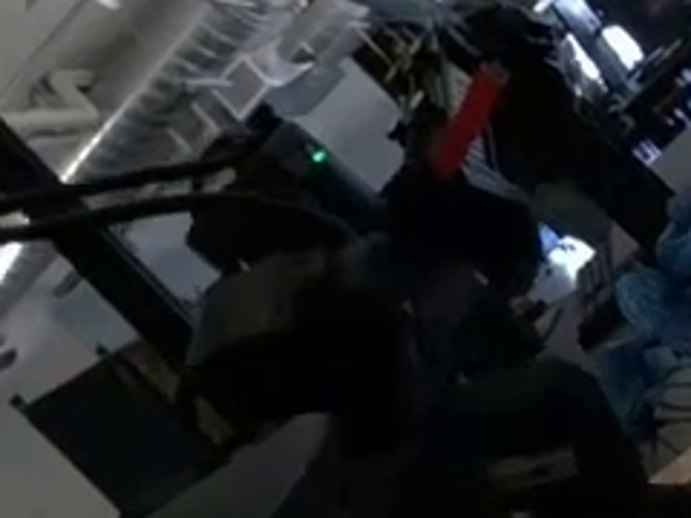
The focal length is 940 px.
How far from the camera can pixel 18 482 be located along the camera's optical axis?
4779mm

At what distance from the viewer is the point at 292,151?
14.55 inches

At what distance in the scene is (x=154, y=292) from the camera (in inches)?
31.16

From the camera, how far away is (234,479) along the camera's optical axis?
0.088 meters

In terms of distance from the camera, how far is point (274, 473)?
8.8cm

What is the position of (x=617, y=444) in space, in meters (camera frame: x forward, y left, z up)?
(0.269, -0.080, -0.055)

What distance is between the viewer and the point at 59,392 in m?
3.586

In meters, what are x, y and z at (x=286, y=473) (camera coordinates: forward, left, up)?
(0.088, 0.005, -0.020)

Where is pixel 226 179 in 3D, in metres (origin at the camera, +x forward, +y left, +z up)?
(0.371, 0.045, 0.030)

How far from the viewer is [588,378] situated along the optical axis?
27.2cm

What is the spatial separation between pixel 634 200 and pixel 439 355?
0.398 metres

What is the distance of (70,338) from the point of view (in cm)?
511.3

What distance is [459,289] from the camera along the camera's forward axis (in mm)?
382

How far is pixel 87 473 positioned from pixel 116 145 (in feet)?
6.958
